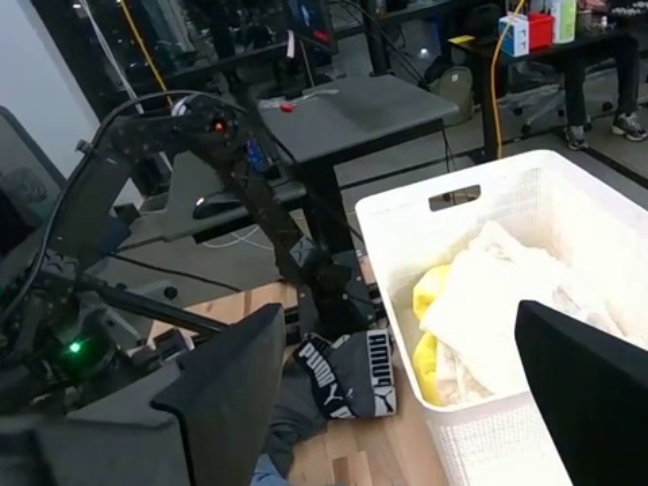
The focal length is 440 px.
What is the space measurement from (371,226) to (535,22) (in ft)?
6.072

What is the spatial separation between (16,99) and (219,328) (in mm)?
3238

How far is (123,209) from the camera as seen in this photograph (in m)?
3.505

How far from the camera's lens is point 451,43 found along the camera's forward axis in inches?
98.94

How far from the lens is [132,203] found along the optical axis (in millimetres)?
3637

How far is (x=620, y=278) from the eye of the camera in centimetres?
48.9

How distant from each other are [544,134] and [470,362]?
2.986 metres

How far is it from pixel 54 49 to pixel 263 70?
1418 millimetres

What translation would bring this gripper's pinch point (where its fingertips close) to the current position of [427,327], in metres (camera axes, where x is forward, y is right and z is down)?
(0.421, 0.107, 0.085)

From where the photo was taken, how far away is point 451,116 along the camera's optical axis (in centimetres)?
108.5

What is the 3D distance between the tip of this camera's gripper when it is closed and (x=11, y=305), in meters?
0.445

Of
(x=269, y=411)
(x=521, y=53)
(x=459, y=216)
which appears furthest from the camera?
(x=521, y=53)

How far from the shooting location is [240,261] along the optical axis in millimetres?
2594

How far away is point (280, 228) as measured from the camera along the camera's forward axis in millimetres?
617

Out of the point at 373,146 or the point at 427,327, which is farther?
the point at 373,146

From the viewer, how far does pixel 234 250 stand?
270.6cm

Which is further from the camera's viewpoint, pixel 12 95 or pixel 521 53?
pixel 12 95

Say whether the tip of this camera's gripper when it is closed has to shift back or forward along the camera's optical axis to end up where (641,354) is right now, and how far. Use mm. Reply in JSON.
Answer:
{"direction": "back", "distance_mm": 37}

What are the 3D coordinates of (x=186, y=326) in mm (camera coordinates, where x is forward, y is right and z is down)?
(697, -209, 128)

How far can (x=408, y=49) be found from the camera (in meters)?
3.483

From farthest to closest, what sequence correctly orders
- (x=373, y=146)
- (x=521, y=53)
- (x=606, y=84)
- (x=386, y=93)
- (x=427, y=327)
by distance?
(x=606, y=84) → (x=521, y=53) → (x=386, y=93) → (x=373, y=146) → (x=427, y=327)

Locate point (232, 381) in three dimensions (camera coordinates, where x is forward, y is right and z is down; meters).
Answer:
(0.075, -0.015, 0.023)

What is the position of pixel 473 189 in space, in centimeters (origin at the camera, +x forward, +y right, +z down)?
(63.9, 22.5, -8.0)

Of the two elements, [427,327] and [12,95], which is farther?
[12,95]

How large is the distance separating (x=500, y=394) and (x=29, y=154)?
8.166 feet

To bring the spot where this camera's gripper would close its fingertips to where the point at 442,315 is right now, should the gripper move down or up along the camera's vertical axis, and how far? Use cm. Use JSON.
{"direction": "down", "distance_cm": 6.9}

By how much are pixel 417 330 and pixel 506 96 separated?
10.528 feet
